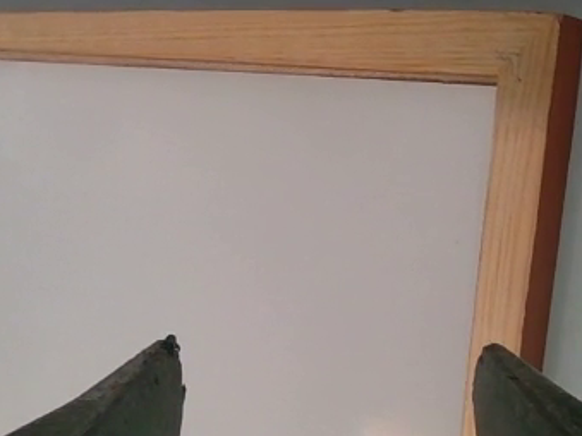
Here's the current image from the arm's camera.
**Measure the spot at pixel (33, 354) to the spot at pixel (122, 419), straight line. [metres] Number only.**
0.286

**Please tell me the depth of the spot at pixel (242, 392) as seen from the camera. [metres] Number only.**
0.277

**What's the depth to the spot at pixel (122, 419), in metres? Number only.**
0.106

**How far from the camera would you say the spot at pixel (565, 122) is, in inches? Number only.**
7.1

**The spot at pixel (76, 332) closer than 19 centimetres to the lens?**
No.

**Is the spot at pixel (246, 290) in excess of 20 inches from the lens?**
No.

